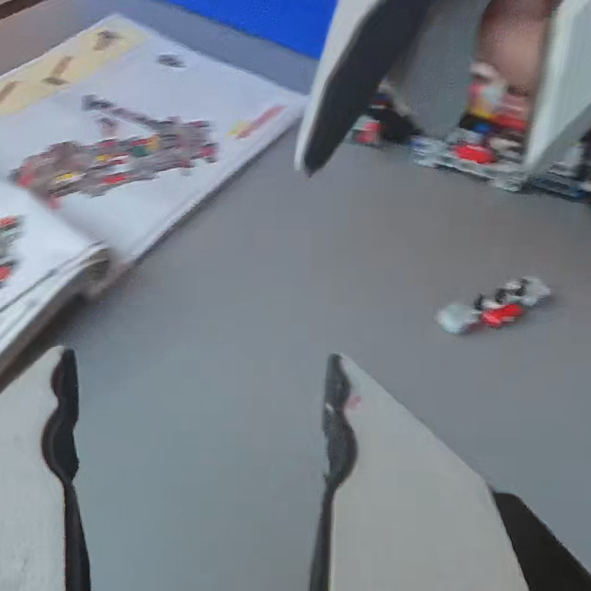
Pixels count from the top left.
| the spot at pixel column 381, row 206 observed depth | 435 mm. |
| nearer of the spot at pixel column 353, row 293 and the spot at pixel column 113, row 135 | The spot at pixel column 353, row 293. |
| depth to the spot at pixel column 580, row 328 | 382 mm. |
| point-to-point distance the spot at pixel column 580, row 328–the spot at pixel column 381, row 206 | 142 mm. |
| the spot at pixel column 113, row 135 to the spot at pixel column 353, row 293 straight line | 199 mm. |
